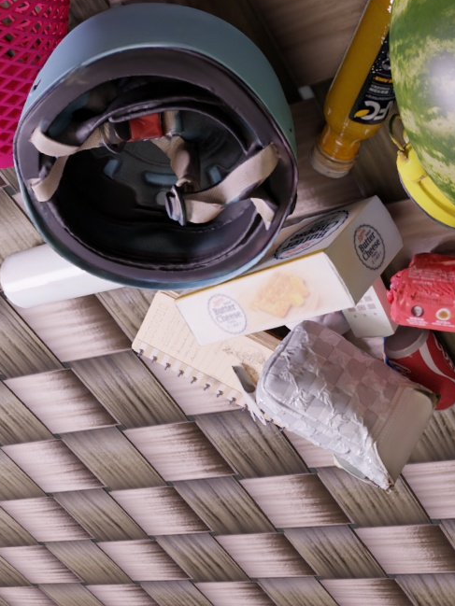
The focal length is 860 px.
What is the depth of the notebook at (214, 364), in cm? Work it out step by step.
Opposite edges: (133, 350), (269, 418)
Real span ≈ 17.4 cm
Span in the image = √((269 − 133)² + (418 − 350)²) = 152 px
Depth = focal length × real span ÷ span in the image = 860 × 17.4 ÷ 152 = 98.4 cm
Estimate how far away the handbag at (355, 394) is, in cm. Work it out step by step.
Opposite edges: (270, 355), (414, 449)
Real span ≈ 17.4 cm
Span in the image = √((414 − 270)² + (449 − 355)²) = 172 px
Depth = focal length × real span ÷ span in the image = 860 × 17.4 ÷ 172 = 87.0 cm
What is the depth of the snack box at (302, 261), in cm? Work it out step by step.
Opposite edges: (181, 314), (402, 238)
Real span ≈ 22.0 cm
Span in the image = √((402 − 181)² + (314 − 238)²) = 234 px
Depth = focal length × real span ÷ span in the image = 860 × 22.0 ÷ 234 = 80.9 cm
